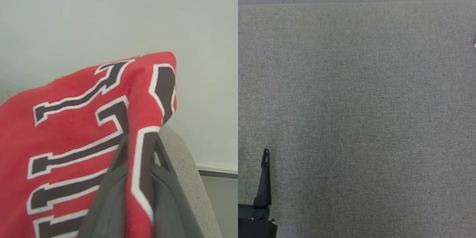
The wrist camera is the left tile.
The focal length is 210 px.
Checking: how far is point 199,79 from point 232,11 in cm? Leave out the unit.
13.2
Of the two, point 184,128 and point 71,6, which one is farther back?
point 184,128
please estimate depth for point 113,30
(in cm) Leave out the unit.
36.4
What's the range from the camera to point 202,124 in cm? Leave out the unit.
50.3
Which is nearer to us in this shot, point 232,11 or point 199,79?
point 232,11
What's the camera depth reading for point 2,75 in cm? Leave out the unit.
40.9
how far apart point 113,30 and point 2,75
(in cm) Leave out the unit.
21.5
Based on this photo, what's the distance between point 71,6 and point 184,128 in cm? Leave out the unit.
34.8
